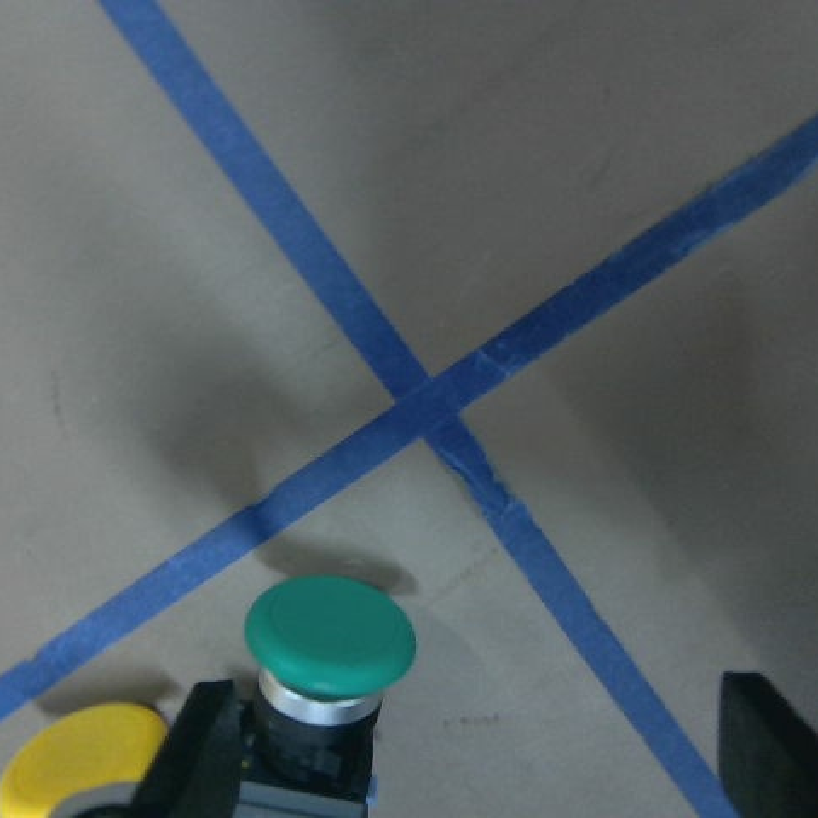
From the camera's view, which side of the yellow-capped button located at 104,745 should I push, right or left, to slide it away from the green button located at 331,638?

right

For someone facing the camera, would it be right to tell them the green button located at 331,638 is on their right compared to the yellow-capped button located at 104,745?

no

